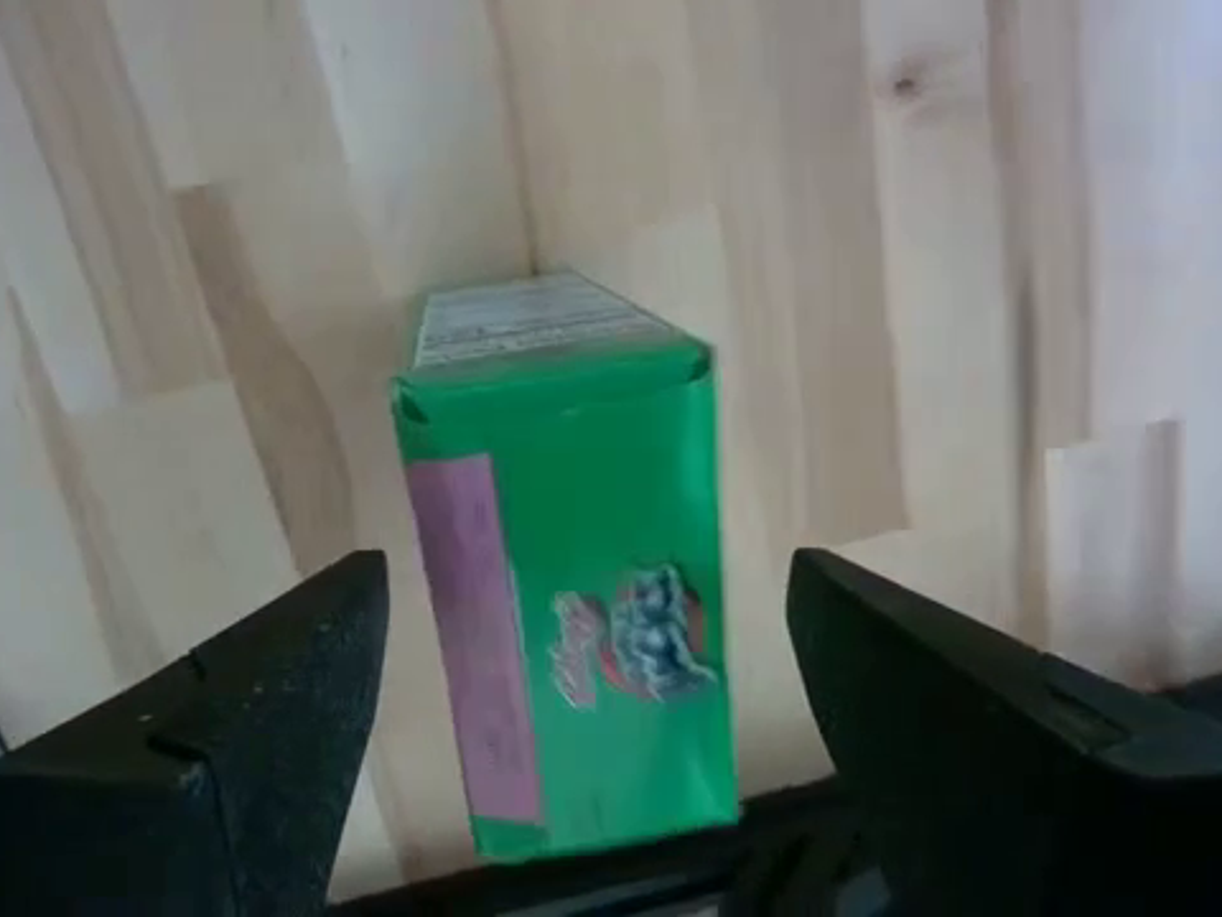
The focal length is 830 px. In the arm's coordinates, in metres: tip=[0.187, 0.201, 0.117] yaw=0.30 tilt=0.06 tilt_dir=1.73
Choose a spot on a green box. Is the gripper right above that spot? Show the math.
Green box: at (553, 390)
Where the gripper would land: (609, 596)
Offset right in the image ≈ -0.007 m
Offset up in the image ≈ 0.027 m
Image right, in the arm's axes = (cos(yaw), sin(yaw)) = (cos(0.30), sin(0.30)) = (0.955, 0.296)
Image up, in the arm's axes = (-sin(yaw), cos(yaw)) = (-0.296, 0.955)
Move = offset right × image right + offset up × image up = -0.007 × (0.955, 0.296) + 0.027 × (-0.296, 0.955) = (-0.015, 0.024) m
Target = tip + move = (0.187, 0.201) + (-0.015, 0.024) = (0.172, 0.225) m
Length of the move = √((-0.015)² + 0.024²) = 0.028 m
Lined up (within 0.02 m)? 0.028 ≥ 0.02, so no
